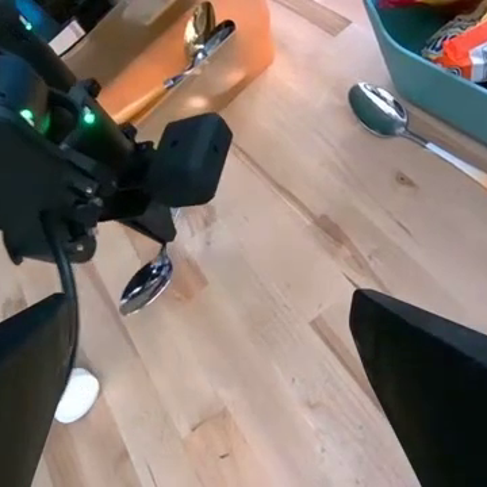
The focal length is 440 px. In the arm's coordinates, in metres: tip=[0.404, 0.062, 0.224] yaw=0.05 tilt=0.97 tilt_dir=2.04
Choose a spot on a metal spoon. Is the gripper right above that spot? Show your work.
Metal spoon: pixel (380, 112)
Spot straight below the gripper: (379, 414)
Error right in the picture ≈ 0.049 m
Error up in the picture ≈ 0.222 m
Picture right, in the arm's axes = (cos(yaw), sin(yaw)) = (cos(0.05), sin(0.05)) = (0.999, 0.050)
Picture up, in the arm's axes = (-sin(yaw), cos(yaw)) = (-0.050, 0.999)
Move = error right × picture right + error up × picture up = 0.049 × (0.999, 0.050) + 0.222 × (-0.050, 0.999) = (0.038, 0.224) m
Target = tip + move = (0.404, 0.062) + (0.038, 0.224) = (0.442, 0.286) m
Distance to move = √(0.038² + 0.224²) = 0.227 m
Lined up (within 0.02 m)? 0.227 ≥ 0.02, so no
